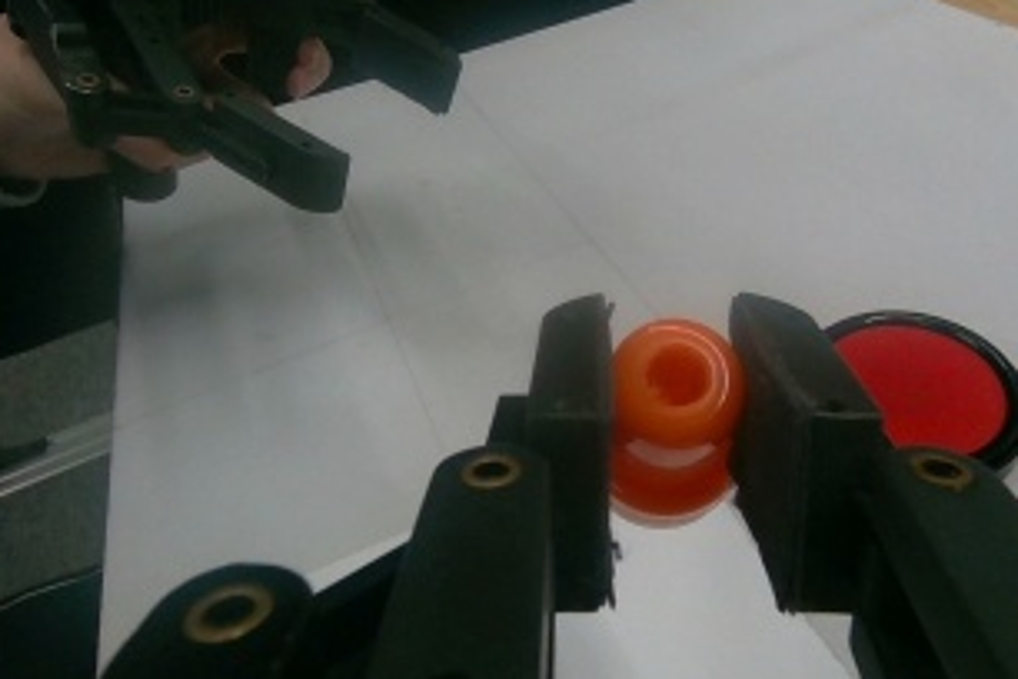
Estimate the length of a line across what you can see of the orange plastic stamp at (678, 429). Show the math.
Real span ≈ 2.7 cm
Edges: (678, 321), (678, 520)
Span in pixels = 520 - 321 = 199 px
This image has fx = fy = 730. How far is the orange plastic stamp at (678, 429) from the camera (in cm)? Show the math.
Distance from the camera = focal length × real span / span in pixels = 730 × 2.7 / 199 = 9.9 cm
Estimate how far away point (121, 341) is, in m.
0.307
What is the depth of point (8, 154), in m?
0.256
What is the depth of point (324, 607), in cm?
6.3
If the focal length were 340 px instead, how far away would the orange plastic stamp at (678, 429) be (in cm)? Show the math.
Distance from the camera = focal length × real span / span in pixels = 340 × 2.7 / 199 = 4.6 cm
